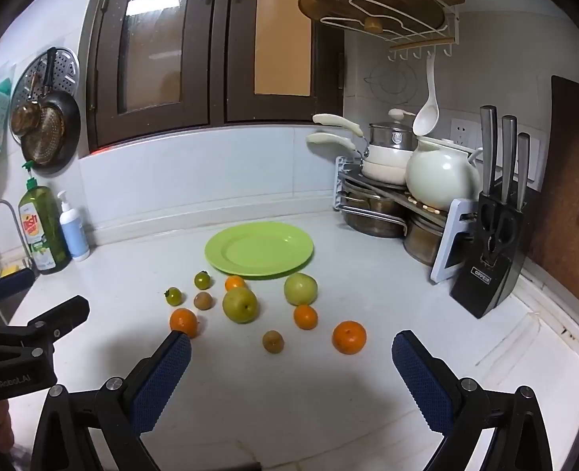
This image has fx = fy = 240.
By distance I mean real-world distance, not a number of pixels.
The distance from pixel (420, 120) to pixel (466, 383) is 22.2 inches.
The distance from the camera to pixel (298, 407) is 8.1 inches.
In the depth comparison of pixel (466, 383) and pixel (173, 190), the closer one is pixel (466, 383).
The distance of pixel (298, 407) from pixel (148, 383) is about 7.8 inches.
